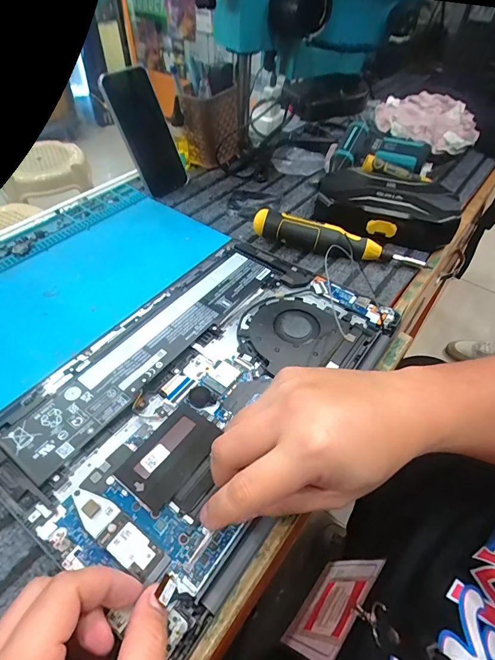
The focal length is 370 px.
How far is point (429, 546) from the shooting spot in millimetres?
315

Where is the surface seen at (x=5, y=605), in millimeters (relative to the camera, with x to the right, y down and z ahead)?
(-156, 177, 241)

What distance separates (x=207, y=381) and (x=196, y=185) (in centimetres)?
38.4

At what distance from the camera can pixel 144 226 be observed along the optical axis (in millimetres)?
520

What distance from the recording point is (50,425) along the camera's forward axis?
0.301 meters

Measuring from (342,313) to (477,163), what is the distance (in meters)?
0.480

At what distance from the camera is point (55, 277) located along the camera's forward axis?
44.1 cm

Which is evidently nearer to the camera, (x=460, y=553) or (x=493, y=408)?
(x=493, y=408)

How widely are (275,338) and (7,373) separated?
259 mm

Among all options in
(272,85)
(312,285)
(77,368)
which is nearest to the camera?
(77,368)

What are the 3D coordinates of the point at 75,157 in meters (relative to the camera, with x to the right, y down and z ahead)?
(-0.634, -0.636, 1.376)

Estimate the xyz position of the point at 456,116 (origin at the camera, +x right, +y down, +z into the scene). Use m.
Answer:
(0.352, -0.359, 0.629)

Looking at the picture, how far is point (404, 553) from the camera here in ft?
1.046

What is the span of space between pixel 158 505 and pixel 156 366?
0.121 meters

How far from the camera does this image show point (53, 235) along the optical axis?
19.44 inches

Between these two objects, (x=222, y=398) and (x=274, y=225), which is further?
(x=274, y=225)

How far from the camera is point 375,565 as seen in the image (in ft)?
1.093

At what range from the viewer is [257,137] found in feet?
2.342

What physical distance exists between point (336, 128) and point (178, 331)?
574 millimetres

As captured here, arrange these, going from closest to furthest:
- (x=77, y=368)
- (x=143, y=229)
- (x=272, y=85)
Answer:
(x=77, y=368), (x=143, y=229), (x=272, y=85)

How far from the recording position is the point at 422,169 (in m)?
0.578

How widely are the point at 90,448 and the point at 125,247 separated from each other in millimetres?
281

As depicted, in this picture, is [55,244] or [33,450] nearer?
[33,450]
